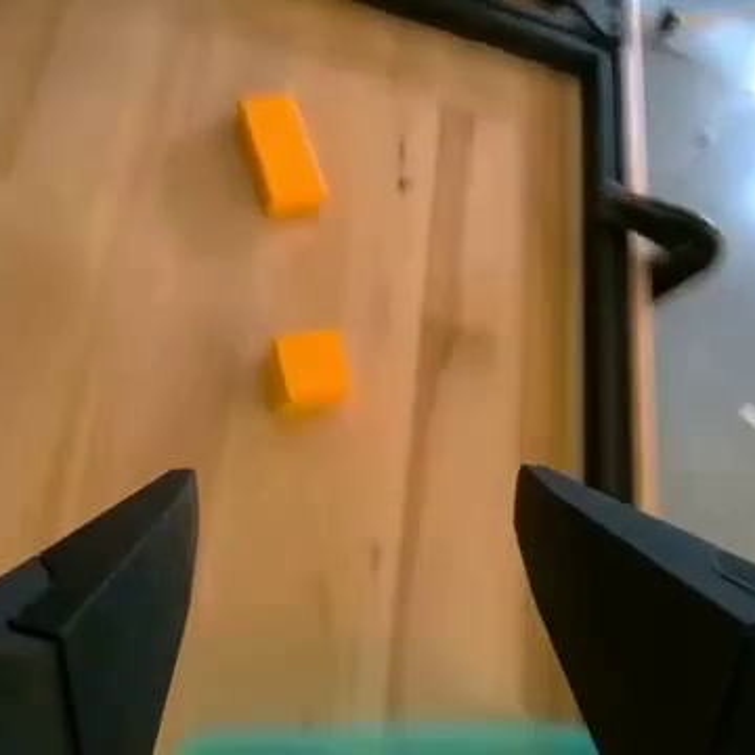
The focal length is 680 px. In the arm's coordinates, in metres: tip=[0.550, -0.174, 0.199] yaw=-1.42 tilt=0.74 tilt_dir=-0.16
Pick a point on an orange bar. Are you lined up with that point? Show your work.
Orange bar: at (282, 152)
Where the gripper would land if lowered straight down: (199, 571)
Offset right in the image ≈ 0.026 m
Offset up in the image ≈ 0.200 m
Image right, in the arm's axes = (cos(yaw), sin(yaw)) = (cos(-1.42), sin(-1.42)) = (0.150, -0.989)
Image up, in the arm's axes = (-sin(yaw), cos(yaw)) = (0.989, 0.150)
Move = offset right * image right + offset up * image up = 0.026 * (0.150, -0.989) + 0.200 * (0.989, 0.150) = (0.202, 0.004) m
Target = tip + move = (0.550, -0.174) + (0.202, 0.004) = (0.752, -0.170) m
Distance to move = sqrt(0.202^2 + 0.004^2) = 0.202 m
Lined up (within 0.02 m)? 0.202 >= 0.02, so no
